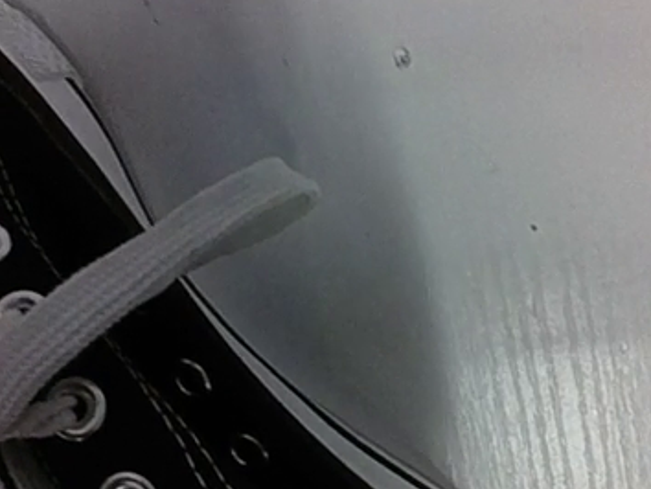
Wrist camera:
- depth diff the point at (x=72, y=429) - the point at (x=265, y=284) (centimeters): -5.4
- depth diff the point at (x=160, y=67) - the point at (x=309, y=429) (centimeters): 2.2
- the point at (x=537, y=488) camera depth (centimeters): 13.7
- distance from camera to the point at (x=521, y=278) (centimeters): 13.5
